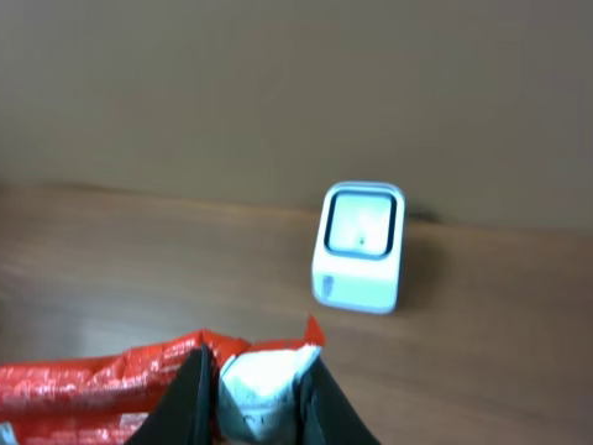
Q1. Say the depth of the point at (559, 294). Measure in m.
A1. Its depth is about 0.447 m.

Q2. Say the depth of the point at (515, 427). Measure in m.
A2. Its depth is about 0.358 m.

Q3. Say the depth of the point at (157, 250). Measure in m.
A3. Its depth is about 0.569 m.

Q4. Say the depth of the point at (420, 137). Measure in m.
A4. Its depth is about 0.471 m.

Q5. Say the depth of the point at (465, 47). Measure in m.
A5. Its depth is about 0.391 m.

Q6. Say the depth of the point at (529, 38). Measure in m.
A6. Its depth is about 0.374 m.

